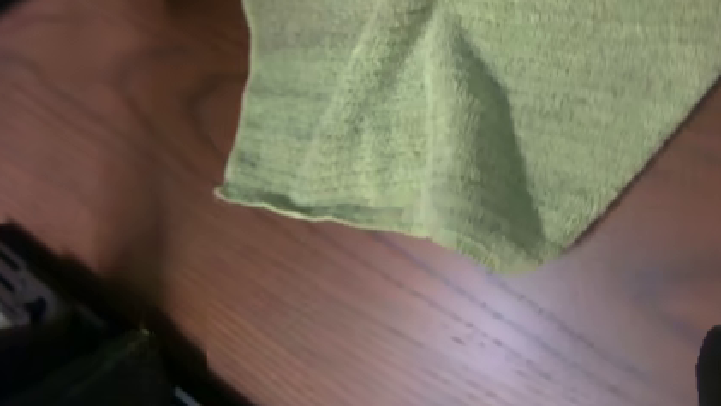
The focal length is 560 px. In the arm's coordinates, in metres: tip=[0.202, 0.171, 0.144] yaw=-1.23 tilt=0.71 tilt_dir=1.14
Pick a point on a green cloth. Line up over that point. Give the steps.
Green cloth: pixel (504, 9)
Going straight down, the gripper lands at: (622, 269)
Error right in the image ≈ -0.052 m
Error up in the image ≈ 0.116 m
Image right, in the arm's axes = (cos(yaw), sin(yaw)) = (cos(-1.23), sin(-1.23)) = (0.334, -0.942)
Image up, in the arm's axes = (-sin(yaw), cos(yaw)) = (0.942, 0.334)
Move = error right · image right + error up · image up = -0.052 · (0.334, -0.942) + 0.116 · (0.942, 0.334) = (0.092, 0.088) m
Goal = tip + move = (0.202, 0.171) + (0.092, 0.088) = (0.294, 0.259) m
Distance to move = √(0.092² + 0.088²) = 0.127 m
Lined up already (within 0.02 m)? 0.127 ≥ 0.02, so no
